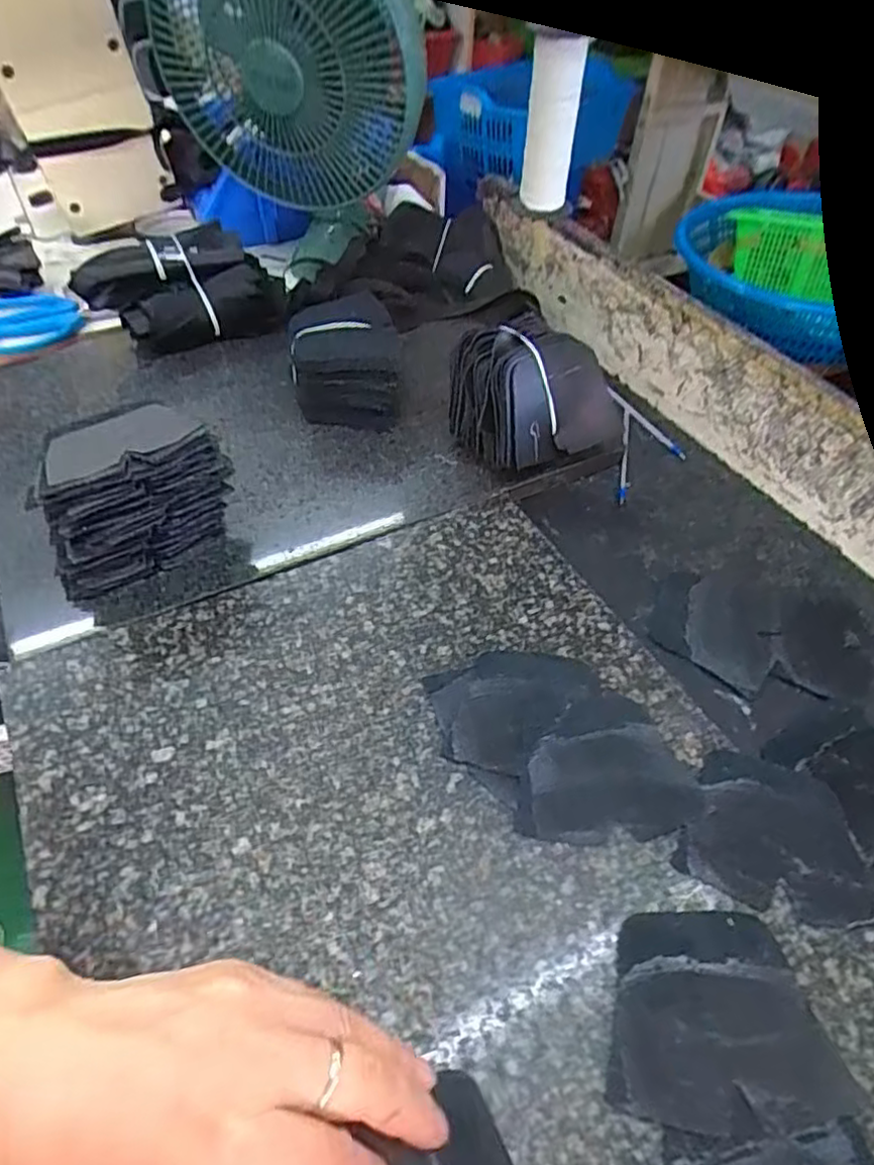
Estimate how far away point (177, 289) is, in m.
0.57
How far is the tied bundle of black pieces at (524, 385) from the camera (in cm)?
51.6
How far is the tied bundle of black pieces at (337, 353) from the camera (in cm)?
54.6
